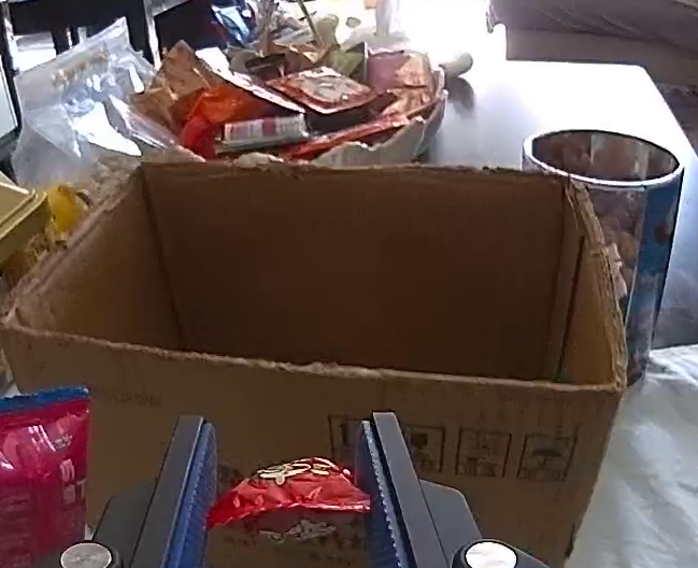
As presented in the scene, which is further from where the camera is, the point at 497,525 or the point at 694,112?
the point at 694,112

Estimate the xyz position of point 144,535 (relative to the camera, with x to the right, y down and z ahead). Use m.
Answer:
(-0.026, 0.033, 0.080)

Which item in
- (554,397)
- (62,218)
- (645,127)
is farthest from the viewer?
(645,127)

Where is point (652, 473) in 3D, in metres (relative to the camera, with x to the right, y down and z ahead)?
(0.168, 0.104, 0.328)

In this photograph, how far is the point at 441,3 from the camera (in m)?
3.470

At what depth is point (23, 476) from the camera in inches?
5.34

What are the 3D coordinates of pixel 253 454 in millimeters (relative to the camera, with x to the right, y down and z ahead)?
(-34, 61, 231)

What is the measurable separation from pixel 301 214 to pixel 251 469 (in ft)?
0.471

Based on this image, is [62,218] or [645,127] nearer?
[62,218]

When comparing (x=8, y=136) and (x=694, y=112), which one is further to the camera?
(x=694, y=112)

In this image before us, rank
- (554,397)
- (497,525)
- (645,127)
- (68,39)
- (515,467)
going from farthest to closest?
1. (68,39)
2. (645,127)
3. (497,525)
4. (515,467)
5. (554,397)

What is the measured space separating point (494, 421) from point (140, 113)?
451 mm

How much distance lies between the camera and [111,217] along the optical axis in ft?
1.035

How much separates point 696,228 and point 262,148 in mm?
387

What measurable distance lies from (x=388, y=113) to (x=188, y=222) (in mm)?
259

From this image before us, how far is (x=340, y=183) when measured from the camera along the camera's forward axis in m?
0.323

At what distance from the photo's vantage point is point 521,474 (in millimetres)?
210

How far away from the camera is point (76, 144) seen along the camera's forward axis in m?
0.536

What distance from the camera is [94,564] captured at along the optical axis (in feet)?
0.233

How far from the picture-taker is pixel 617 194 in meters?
0.318

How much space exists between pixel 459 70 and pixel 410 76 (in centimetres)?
37.5

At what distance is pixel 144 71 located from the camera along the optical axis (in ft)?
2.132

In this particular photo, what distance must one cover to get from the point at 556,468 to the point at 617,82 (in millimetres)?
824
